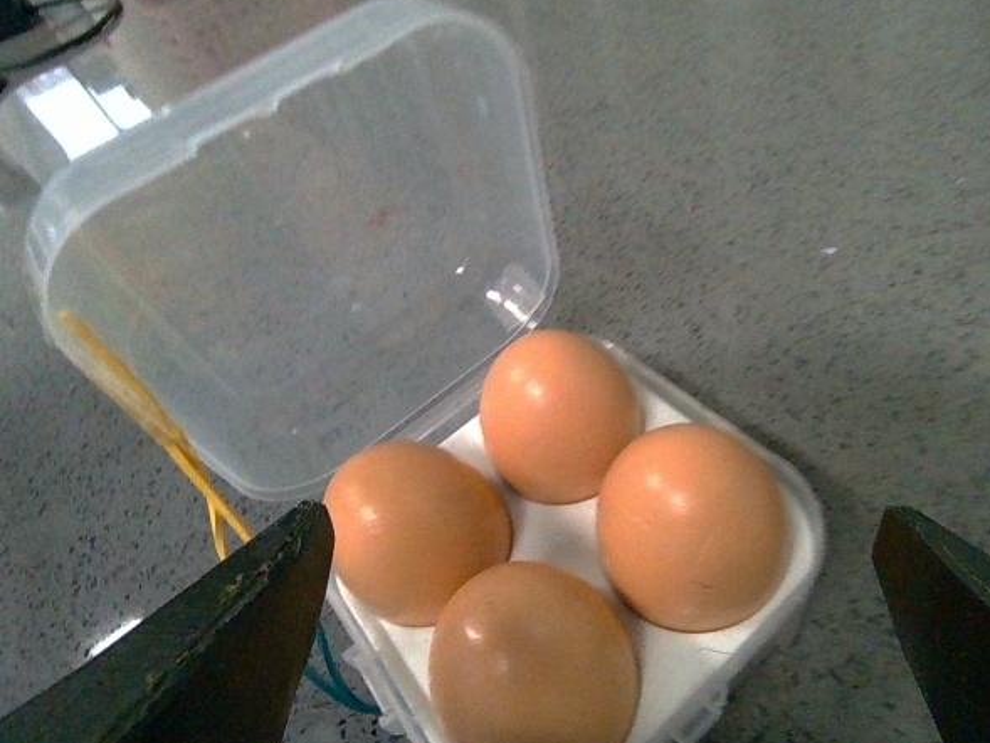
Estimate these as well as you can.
(1) What is the depth value of the box near (263, 251)? Tell me briefly.
Solution: About 13.4 centimeters.
(2) Operator here: in the gripper camera, should I jog up or down to aim at the box near (263, 251)? Answer in a sentence.
Solution: Camera frame says up.
(3) Horizontally speaking, is the box near (263, 251) right of the tool tip?
Solution: no
